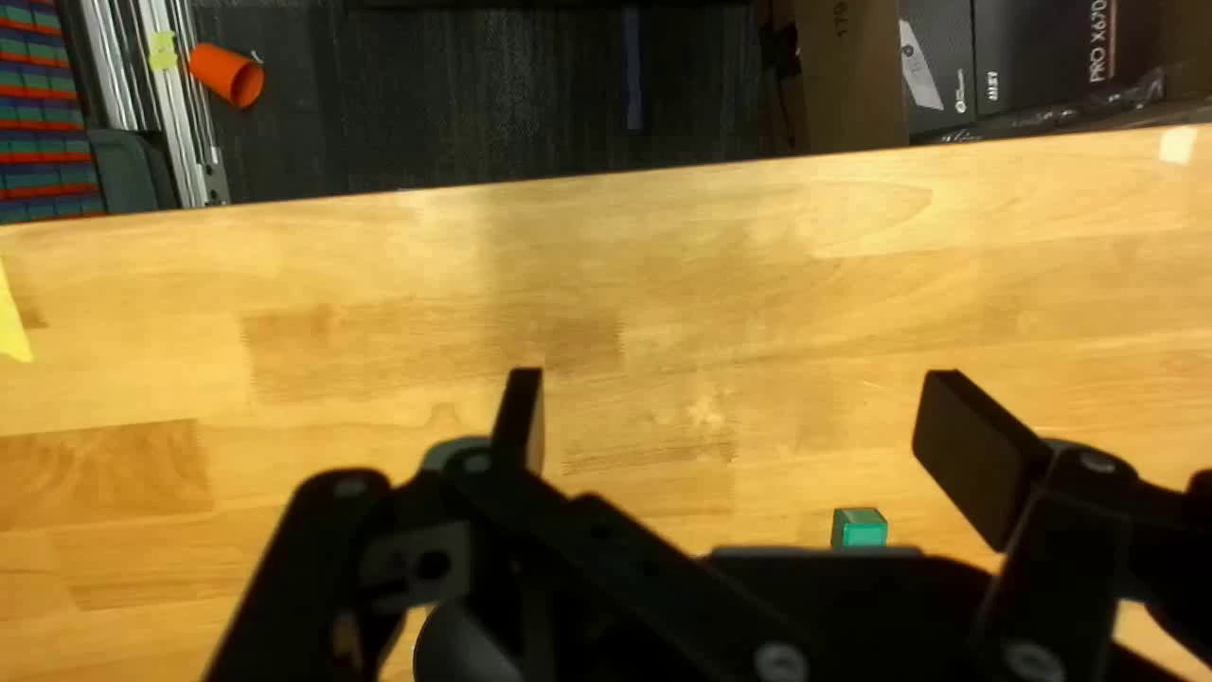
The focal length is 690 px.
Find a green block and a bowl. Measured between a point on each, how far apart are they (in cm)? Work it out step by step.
Green block: at (859, 528), depth: about 53.3 cm
Bowl: at (463, 653), depth: about 53.7 cm
Gap across the image: about 32.0 cm
Depth gap = 53.7 - 53.3 = 0.4 cm
Total distance = sqrt(gap across the image^2 + depth gap^2) = sqrt(32.0^2 + 0.4^2) = 32.0 cm
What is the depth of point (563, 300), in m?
0.495
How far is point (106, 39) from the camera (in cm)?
132.8
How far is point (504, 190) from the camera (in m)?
0.474
